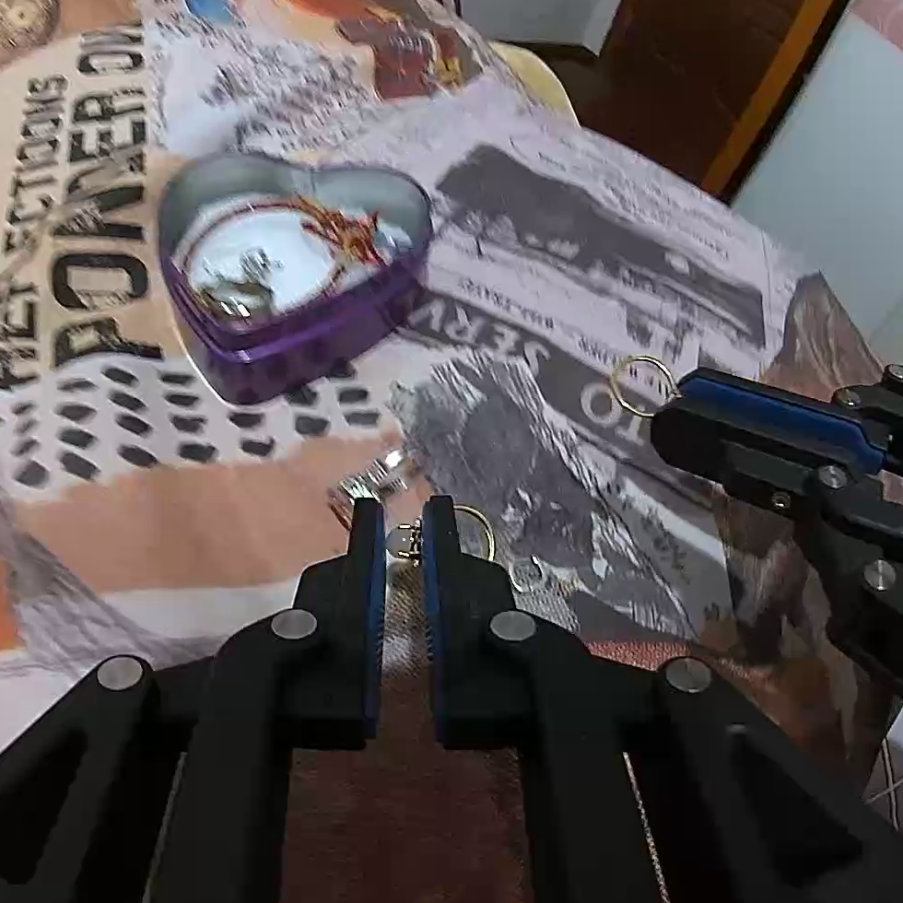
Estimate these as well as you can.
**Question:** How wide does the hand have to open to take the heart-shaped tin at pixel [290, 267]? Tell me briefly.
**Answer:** Somewhere near 8.7 centimetres.

